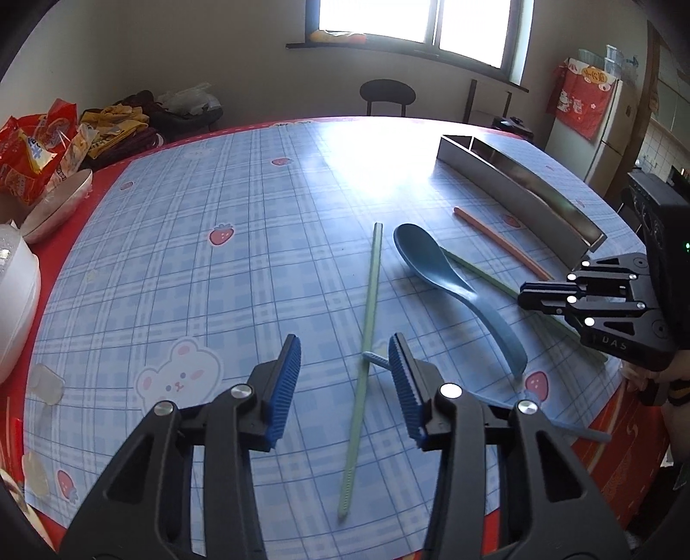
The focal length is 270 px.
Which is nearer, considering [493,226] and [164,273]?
[164,273]

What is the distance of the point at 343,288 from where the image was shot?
19.4 centimetres

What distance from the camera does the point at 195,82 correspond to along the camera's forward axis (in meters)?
0.778

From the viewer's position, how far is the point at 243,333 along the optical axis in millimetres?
164

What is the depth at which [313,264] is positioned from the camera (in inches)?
8.23

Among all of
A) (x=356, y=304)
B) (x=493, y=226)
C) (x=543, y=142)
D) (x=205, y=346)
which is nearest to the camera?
(x=205, y=346)

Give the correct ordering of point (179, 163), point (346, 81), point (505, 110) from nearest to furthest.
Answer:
point (179, 163) < point (346, 81) < point (505, 110)

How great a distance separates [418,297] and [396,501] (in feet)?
0.462

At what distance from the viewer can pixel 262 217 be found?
246 mm

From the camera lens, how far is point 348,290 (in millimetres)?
194

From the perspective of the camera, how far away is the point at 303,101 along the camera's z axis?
3.331 feet

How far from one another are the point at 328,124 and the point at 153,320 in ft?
1.516

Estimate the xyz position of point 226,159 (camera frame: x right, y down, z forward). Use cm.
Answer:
(-17.9, -17.8, 34.5)

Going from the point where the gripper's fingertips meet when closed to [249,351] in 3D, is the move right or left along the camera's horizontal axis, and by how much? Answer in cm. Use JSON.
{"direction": "left", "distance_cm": 6.0}

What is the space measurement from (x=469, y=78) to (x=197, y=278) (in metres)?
1.682

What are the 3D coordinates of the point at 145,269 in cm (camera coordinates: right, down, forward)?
(-18.3, -0.7, 19.5)

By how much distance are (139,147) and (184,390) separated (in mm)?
714

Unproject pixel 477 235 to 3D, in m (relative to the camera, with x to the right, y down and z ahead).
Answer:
(0.136, -0.042, 0.248)

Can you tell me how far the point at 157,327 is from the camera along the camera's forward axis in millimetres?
159

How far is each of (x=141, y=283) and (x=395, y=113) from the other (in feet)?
4.432

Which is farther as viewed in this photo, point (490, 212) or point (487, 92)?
point (487, 92)

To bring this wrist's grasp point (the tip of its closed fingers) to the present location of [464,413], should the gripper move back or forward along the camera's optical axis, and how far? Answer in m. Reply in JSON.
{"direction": "back", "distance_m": 0.065}

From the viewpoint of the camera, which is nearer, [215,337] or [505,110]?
[215,337]

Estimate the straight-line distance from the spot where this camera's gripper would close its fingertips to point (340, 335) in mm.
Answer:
38

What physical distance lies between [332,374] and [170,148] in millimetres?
525

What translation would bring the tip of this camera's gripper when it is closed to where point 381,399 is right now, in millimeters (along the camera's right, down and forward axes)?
(21, 36, 10)

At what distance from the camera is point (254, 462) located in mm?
110
